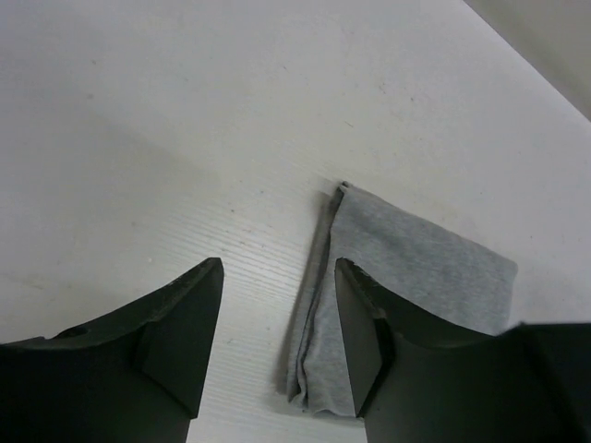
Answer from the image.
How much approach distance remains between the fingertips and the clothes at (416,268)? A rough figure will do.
Roughly 9 cm.
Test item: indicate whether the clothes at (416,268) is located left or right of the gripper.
Right.
